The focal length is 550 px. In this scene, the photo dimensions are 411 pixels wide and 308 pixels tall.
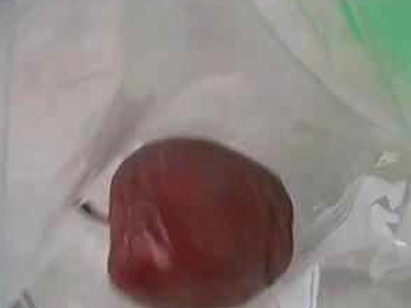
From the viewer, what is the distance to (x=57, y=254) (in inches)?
15.48

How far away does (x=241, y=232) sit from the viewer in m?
0.22

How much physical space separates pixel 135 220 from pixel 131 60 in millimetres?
223

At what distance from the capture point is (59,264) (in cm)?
39.0

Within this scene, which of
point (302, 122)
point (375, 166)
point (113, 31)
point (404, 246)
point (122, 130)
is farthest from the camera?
point (113, 31)

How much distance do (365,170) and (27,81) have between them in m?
0.30

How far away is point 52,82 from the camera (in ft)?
1.50

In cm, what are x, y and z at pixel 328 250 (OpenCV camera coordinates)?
(6.6, 5.2, 28.7)

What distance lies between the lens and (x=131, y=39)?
425 mm

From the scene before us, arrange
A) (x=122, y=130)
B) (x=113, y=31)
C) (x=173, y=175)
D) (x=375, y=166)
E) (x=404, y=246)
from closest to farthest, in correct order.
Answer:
1. (x=173, y=175)
2. (x=404, y=246)
3. (x=375, y=166)
4. (x=122, y=130)
5. (x=113, y=31)

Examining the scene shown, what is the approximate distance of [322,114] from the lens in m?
0.32

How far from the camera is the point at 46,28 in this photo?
0.48 metres

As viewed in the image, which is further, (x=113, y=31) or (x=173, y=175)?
(x=113, y=31)

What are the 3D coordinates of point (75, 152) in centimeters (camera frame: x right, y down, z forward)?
(-9.3, 0.0, 41.5)

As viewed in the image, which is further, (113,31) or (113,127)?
(113,31)

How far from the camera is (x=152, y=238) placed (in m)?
0.21

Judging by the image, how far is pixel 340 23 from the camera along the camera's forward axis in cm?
32.9

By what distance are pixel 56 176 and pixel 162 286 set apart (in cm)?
22.5

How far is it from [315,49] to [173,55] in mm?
109

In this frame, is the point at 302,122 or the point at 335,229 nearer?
the point at 335,229

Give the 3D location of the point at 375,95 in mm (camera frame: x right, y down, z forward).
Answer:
(95, -33, 298)

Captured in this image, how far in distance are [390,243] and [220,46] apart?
0.18 metres

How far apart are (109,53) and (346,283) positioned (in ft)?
0.84
